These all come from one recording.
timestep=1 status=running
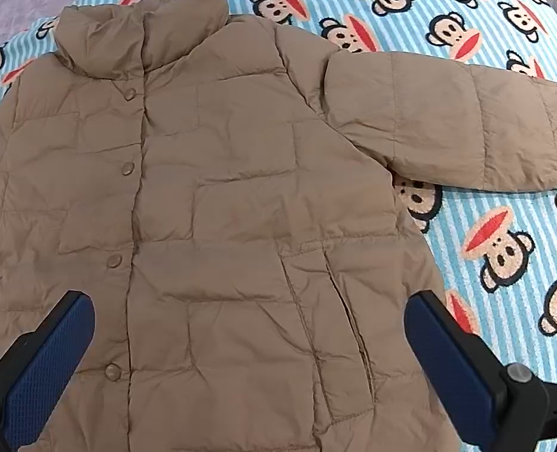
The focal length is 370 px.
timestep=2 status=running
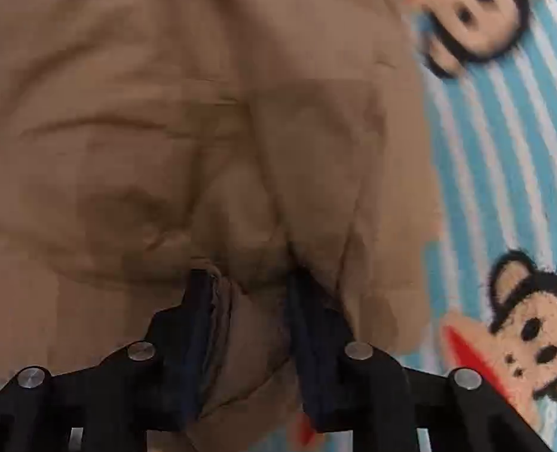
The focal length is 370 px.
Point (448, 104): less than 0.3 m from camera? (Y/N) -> Y
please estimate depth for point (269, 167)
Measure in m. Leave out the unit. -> 0.123
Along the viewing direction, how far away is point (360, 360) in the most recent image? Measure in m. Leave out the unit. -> 0.078
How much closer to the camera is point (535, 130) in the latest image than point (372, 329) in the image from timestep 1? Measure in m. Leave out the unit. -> 0.163
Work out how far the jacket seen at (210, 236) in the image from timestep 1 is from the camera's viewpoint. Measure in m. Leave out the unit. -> 0.321
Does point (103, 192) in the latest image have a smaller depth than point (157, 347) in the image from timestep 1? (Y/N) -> Y
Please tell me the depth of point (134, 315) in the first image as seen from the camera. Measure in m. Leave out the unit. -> 0.291
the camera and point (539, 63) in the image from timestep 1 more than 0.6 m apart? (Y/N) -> N
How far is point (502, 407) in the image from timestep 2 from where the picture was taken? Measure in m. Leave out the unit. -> 0.062
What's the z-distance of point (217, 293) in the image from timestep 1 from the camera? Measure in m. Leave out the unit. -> 0.296
